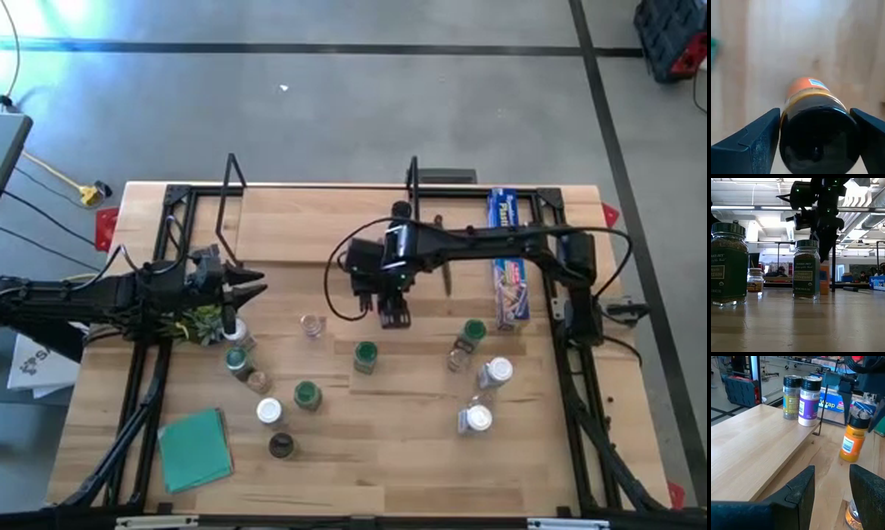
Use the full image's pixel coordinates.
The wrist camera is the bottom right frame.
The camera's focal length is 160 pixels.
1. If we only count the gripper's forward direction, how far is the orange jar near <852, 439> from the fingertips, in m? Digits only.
0.220
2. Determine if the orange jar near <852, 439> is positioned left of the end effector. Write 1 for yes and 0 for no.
0
